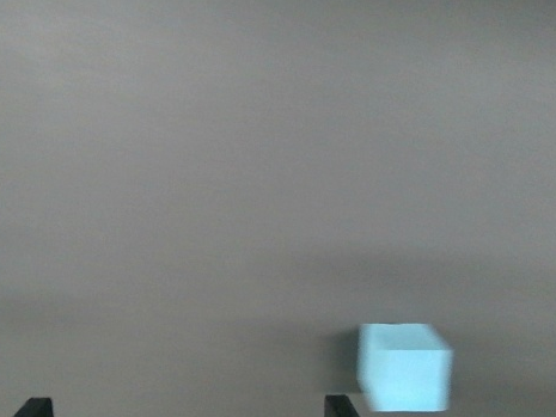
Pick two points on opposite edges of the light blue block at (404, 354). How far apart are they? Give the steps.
Physical span ≈ 8.3 cm
Opposite edges: (403, 410), (406, 324)
Span in pixels = √((406 − 403)² + (410 − 324)²) = 86 px
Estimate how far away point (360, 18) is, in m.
0.397
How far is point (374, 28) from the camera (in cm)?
39.8
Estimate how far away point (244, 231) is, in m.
0.446
